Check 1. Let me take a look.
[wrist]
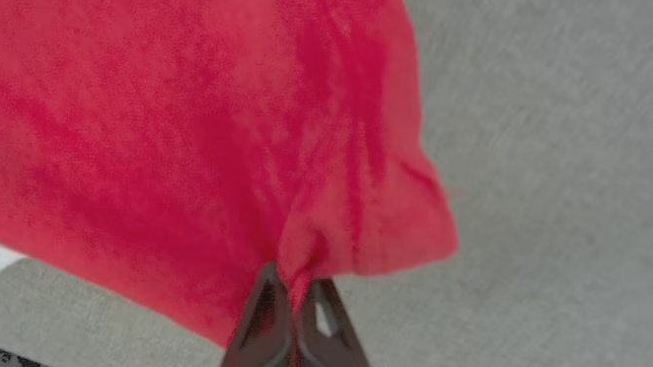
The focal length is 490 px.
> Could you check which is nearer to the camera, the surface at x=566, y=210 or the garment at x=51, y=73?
the garment at x=51, y=73
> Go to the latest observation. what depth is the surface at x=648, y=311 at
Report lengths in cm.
20.9 cm
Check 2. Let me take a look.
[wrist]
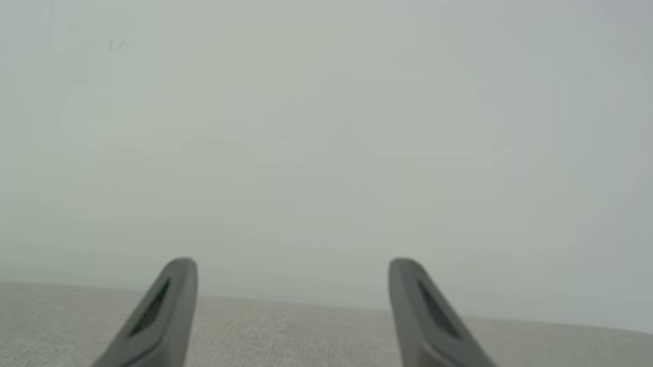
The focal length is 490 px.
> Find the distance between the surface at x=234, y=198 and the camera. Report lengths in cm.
63.4 cm
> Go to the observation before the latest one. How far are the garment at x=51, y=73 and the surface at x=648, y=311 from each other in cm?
25.0 cm
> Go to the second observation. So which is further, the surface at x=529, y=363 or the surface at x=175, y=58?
the surface at x=175, y=58
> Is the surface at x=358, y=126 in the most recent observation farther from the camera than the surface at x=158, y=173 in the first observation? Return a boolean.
true
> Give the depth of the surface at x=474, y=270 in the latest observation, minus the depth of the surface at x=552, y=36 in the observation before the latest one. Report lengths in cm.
45.9 cm
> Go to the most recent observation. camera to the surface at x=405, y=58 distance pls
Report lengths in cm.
57.7 cm
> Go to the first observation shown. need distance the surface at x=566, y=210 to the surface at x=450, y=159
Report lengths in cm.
5.2 cm
